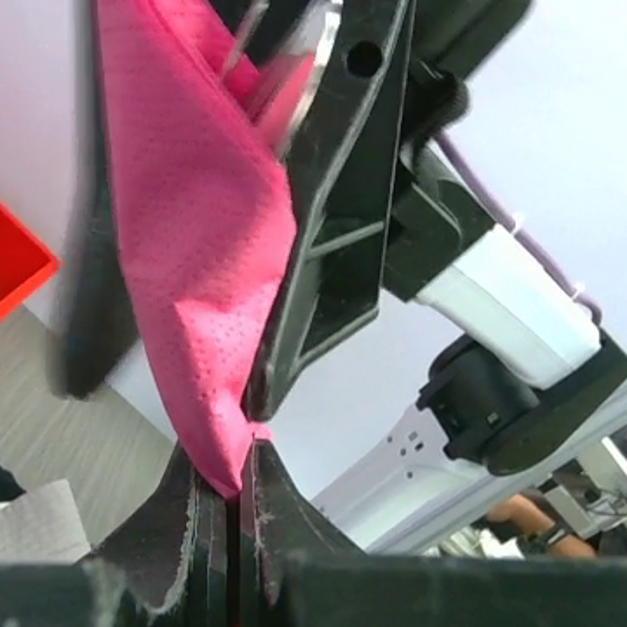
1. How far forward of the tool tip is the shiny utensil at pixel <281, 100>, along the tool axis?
16 mm
